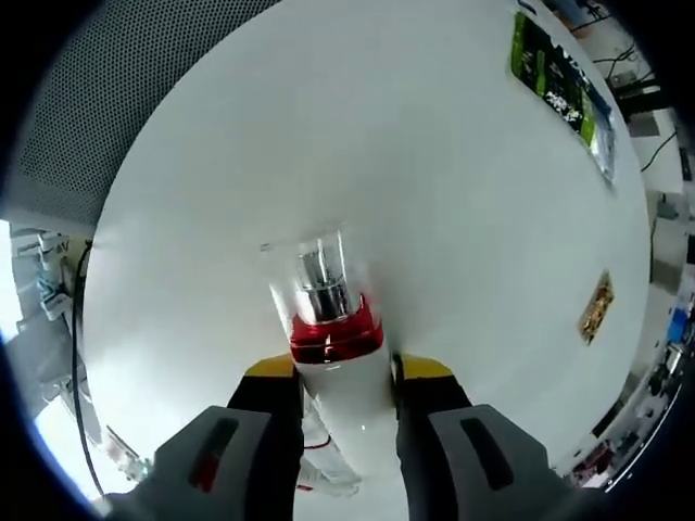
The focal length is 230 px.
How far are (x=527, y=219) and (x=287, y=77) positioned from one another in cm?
15.5

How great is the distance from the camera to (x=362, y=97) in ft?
0.306

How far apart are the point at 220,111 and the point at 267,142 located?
4.0cm

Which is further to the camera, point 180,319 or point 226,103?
point 180,319

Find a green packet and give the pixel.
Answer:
(559,92)

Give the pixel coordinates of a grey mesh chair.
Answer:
(130, 87)

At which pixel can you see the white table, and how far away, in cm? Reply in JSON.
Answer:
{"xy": [455, 185], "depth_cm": 10.2}

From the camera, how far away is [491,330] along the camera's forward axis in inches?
4.66

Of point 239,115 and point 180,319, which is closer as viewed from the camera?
point 239,115

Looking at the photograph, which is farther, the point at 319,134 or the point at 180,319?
the point at 180,319

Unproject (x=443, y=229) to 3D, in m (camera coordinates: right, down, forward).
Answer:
(0.046, -0.013, 0.106)

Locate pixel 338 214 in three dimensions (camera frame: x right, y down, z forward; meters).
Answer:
(-0.005, -0.019, 0.106)

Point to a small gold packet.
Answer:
(595, 307)

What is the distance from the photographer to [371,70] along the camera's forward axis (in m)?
0.089

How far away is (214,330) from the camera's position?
12.1 cm

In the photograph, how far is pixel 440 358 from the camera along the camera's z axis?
0.122 metres

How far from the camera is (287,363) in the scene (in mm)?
93

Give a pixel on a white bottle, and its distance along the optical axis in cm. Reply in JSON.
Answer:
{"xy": [345, 404], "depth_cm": 8.9}

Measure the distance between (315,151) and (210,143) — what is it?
61 millimetres

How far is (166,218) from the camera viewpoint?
106 millimetres

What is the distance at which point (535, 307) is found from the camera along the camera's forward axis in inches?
4.54
